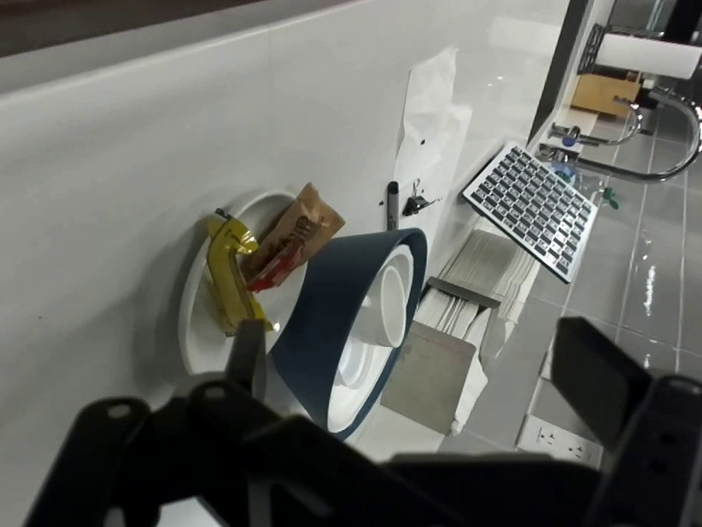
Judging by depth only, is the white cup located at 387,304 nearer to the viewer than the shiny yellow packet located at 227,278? no
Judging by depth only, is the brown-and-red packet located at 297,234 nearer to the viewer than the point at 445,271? yes
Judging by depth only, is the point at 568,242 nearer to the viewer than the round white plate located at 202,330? no
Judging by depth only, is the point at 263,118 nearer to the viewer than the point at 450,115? yes
